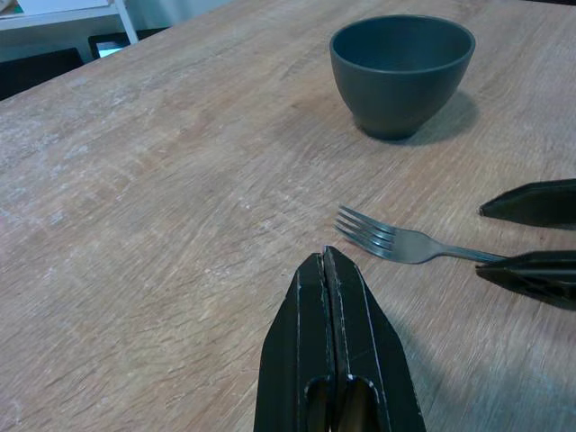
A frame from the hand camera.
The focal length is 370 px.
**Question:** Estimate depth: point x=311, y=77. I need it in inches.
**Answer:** 13.8 in

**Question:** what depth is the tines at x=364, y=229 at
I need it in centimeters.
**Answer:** 21.6 cm

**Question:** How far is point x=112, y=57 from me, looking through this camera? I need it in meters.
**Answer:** 0.427 m

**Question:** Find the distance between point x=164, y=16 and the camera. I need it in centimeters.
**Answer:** 106.3 cm

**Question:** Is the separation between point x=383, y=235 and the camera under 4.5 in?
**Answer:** no

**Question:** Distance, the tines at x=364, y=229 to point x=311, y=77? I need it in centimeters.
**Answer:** 19.6 cm

